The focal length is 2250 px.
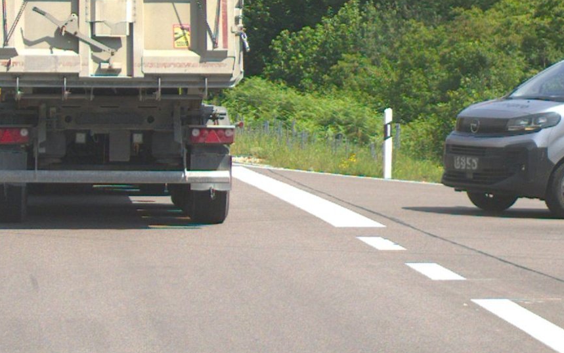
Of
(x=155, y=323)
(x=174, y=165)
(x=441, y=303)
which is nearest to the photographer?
(x=155, y=323)

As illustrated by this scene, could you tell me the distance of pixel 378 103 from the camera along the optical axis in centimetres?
5328

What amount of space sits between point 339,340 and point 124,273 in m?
4.62

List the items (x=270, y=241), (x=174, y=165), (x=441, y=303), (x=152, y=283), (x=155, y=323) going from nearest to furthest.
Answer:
(x=155, y=323), (x=441, y=303), (x=152, y=283), (x=270, y=241), (x=174, y=165)

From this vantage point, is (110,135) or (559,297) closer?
(559,297)

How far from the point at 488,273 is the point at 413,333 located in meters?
4.22

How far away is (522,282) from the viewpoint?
16.6m

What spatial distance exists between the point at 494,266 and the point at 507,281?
4.59 ft

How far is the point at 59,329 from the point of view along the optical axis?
13196mm

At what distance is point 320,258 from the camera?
18658 mm

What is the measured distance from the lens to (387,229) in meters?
22.3

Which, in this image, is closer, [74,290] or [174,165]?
[74,290]

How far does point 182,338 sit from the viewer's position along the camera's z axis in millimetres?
12803

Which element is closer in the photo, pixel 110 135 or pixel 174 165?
pixel 110 135

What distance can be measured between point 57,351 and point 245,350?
1.03m

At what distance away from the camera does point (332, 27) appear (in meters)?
65.7

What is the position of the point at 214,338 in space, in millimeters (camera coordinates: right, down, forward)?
(-388, 927, 12965)

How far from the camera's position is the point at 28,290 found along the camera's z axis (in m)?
15.7

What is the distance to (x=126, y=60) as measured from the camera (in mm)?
20997

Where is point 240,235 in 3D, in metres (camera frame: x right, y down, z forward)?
(-0.39, 0.55, 21.12)

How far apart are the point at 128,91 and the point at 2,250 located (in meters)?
3.01

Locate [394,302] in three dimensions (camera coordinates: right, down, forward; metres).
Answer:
(0.74, 0.82, 14.88)

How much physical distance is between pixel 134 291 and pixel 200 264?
2083 millimetres
